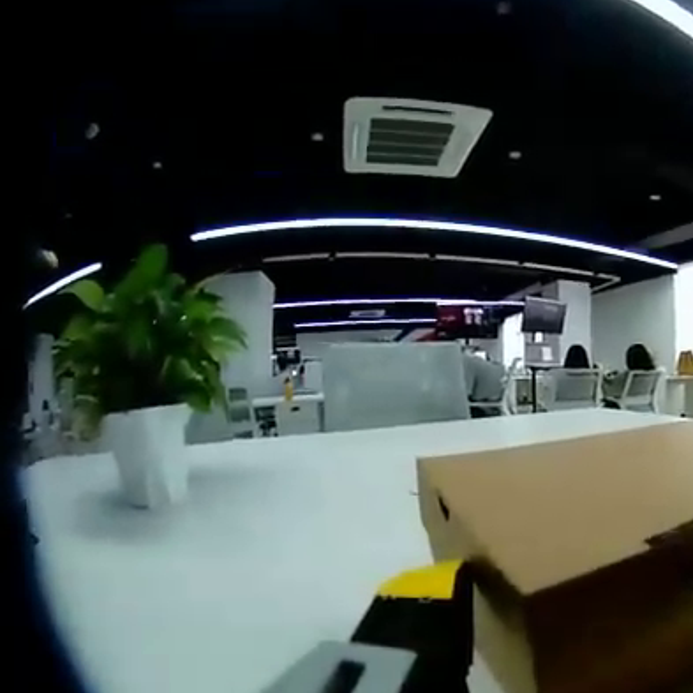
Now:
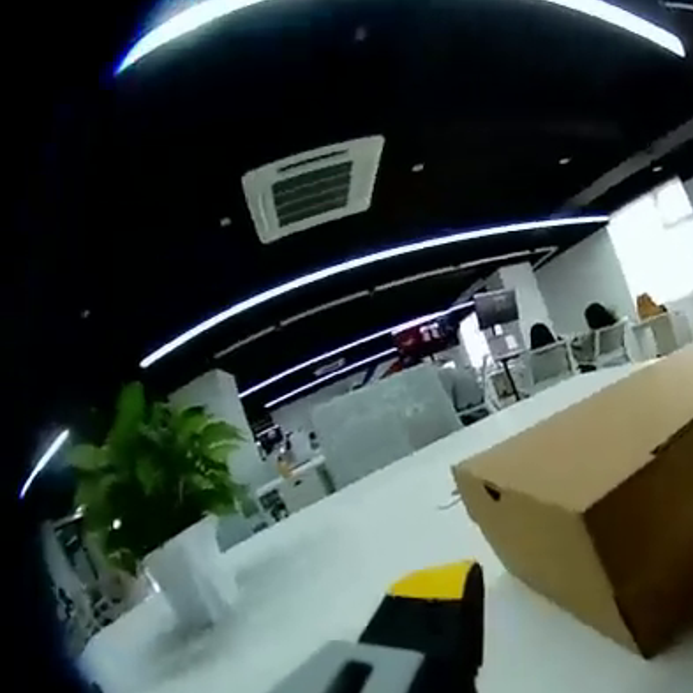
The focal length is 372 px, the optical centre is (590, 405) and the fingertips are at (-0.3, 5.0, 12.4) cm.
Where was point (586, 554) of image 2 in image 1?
[524, 635]
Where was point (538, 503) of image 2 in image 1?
[482, 551]
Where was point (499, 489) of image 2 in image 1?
[450, 509]
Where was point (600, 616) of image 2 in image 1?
[518, 690]
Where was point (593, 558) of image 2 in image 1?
[525, 645]
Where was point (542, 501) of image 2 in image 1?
[486, 553]
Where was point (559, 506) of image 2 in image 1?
[503, 574]
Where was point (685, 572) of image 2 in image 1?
[645, 686]
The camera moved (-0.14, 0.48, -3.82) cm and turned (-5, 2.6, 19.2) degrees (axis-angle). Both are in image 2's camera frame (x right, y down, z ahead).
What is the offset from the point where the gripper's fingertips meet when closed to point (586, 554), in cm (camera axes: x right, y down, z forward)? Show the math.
Same point in image 1: (524, 635)
Lens distortion: too large to triangulate
Estimated depth ~ 13.9 cm
Right of the camera ~ -0.2 cm
Down from the camera ~ 5.9 cm
Offset = (right, down, depth) - fingertips = (-0.2, 5.9, 13.9) - (-0.3, 5.0, 12.4) = (0.1, 0.9, 1.5) cm
Is that point where the fingertips would close? maybe
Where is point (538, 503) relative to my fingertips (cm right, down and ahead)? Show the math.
Same point in image 1: (482, 551)
Lens distortion: too large to triangulate
Estimated depth ~ 15.0 cm
Right of the camera ~ -2.2 cm
Down from the camera ~ 4.1 cm
Offset = (right, down, depth) - fingertips = (-2.2, 4.1, 15.0) - (-0.3, 5.0, 12.4) = (-1.9, -0.9, 2.6) cm
Is that point where the fingertips would close? no
